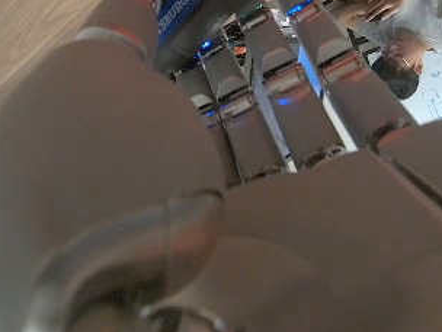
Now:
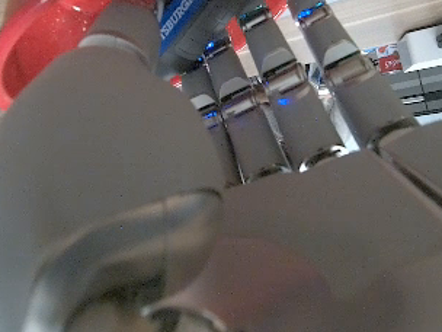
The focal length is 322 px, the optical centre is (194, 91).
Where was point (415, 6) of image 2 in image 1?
out of view
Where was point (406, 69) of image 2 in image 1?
out of view
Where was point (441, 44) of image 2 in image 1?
out of view
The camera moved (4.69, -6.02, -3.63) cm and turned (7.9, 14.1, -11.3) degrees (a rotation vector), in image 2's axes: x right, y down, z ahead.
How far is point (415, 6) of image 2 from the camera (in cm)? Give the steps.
Match in image 1: out of view, so can't triangulate
Depth by eye: about 36.3 cm
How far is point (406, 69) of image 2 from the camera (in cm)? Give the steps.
Match in image 1: out of view, so can't triangulate
Depth by eye: about 48.7 cm
